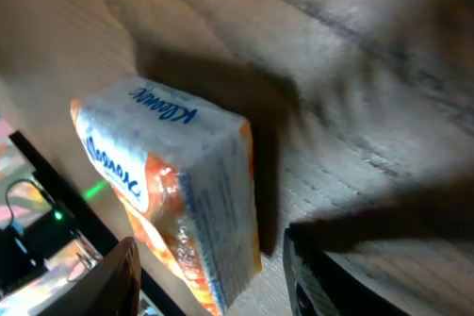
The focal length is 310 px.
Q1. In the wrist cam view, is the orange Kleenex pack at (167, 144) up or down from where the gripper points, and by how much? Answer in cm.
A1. up 4.2 centimeters

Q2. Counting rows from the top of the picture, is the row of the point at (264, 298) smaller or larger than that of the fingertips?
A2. larger

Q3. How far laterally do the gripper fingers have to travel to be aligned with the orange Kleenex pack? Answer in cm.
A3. left 0.8 centimeters

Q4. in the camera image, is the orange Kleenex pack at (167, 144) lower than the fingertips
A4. no

